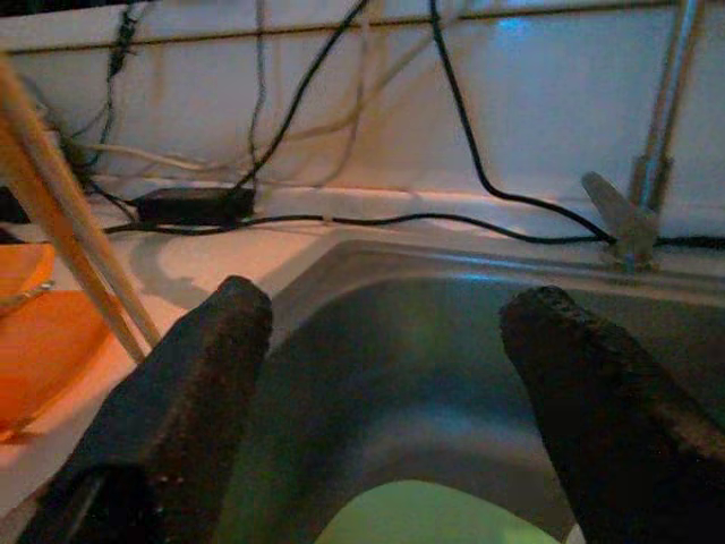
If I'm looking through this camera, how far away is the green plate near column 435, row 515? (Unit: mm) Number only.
355
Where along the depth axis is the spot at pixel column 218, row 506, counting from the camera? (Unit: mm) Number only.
67
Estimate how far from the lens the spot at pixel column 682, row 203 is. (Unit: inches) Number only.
15.6
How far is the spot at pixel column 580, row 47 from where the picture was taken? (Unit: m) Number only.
0.362
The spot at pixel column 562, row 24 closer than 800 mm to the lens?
yes
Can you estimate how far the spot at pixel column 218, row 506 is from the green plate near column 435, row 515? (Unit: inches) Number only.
13.4
